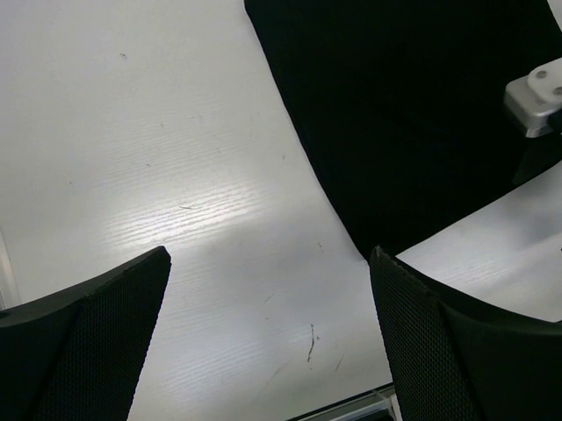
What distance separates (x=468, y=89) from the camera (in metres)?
0.396

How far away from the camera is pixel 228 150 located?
14.29 inches

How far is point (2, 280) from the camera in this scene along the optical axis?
1.081ft

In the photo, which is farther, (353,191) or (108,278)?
(353,191)

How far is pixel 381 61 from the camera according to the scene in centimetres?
38.5

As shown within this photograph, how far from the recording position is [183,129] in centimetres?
35.8

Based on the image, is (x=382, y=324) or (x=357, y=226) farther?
(x=357, y=226)

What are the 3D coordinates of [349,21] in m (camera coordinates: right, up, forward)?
(0.076, 0.215, 0.382)

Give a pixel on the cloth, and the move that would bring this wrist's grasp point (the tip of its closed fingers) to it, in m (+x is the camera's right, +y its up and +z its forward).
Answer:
[414,105], offset (0.156, 0.139, 0.238)

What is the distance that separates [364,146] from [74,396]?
1.148ft

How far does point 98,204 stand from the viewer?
1.128ft

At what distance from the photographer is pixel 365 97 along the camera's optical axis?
1.249 feet

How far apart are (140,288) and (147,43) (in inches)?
12.82

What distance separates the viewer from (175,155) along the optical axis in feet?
1.167

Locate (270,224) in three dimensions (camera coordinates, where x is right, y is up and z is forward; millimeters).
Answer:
(-11, -12, 366)

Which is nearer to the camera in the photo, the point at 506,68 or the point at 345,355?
the point at 345,355

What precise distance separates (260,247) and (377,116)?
19.4 cm

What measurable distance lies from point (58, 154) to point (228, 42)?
20.9 cm
